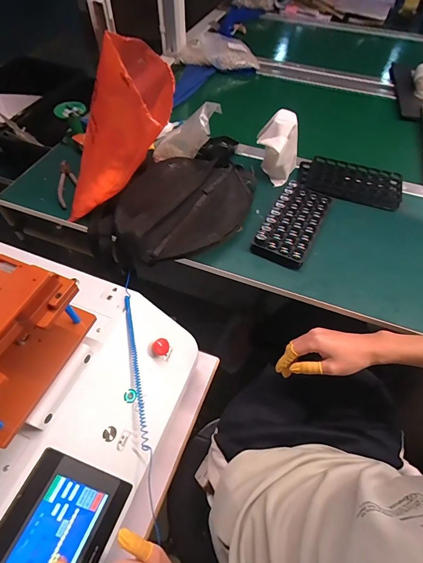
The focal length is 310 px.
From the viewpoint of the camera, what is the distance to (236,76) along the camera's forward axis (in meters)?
1.020

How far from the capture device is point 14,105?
130.6 centimetres

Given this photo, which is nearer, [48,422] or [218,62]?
[48,422]

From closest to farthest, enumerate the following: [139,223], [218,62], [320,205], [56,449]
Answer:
[56,449], [139,223], [320,205], [218,62]

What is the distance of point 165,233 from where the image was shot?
59.6cm

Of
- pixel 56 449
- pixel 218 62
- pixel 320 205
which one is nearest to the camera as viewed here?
pixel 56 449

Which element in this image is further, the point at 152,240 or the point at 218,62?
the point at 218,62

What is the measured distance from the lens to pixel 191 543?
57.2cm

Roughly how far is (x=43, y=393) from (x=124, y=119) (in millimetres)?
417

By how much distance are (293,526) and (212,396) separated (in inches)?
27.13

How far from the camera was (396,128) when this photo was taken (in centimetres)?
93.9

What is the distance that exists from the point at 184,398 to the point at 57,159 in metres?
0.611

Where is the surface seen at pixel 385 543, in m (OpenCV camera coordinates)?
(0.127, 0.192, 0.230)

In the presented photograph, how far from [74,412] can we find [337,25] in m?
1.625

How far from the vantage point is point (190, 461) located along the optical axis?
0.646 metres

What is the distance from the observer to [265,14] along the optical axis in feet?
4.308

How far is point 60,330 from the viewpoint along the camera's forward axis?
1.494ft

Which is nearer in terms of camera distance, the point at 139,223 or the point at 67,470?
the point at 67,470

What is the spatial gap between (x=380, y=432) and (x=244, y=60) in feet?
3.496

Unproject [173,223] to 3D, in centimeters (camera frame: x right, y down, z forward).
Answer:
(-7.4, -11.1, 60.3)

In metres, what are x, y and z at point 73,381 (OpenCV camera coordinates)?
(-0.200, 0.145, 0.455)

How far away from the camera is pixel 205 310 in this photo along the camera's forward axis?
1258mm

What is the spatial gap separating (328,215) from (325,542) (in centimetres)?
51.1
